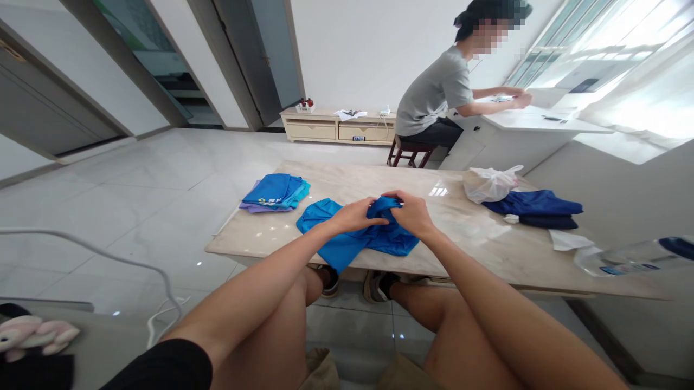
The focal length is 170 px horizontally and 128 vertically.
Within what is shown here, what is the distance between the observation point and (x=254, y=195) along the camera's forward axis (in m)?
0.655

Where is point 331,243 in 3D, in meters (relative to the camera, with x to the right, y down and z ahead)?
(-0.040, 0.195, 0.522)

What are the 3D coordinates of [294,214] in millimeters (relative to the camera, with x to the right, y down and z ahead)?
(-193, 97, 659)

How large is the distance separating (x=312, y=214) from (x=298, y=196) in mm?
130

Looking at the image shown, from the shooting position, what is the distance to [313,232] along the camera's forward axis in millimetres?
321

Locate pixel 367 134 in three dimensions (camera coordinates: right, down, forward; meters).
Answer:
(0.283, -0.976, 2.008)

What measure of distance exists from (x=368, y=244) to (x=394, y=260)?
99 mm

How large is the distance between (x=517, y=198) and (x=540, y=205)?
73 mm

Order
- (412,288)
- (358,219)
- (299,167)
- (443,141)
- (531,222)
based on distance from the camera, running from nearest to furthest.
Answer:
1. (358,219)
2. (412,288)
3. (531,222)
4. (299,167)
5. (443,141)

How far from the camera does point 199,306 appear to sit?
0.210 m

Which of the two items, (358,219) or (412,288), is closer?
(358,219)

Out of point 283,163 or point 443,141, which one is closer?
point 283,163

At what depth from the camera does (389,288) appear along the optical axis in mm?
618

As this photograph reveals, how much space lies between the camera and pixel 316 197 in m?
0.747

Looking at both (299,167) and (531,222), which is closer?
(531,222)

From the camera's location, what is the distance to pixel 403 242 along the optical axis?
0.550 meters

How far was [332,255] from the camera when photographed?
50.5 centimetres

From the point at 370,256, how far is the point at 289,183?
498 millimetres

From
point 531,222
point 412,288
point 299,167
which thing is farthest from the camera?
point 299,167

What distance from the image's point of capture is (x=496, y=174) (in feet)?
2.245

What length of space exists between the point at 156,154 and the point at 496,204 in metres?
3.101

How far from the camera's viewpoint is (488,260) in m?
0.534

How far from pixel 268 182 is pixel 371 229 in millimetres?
497
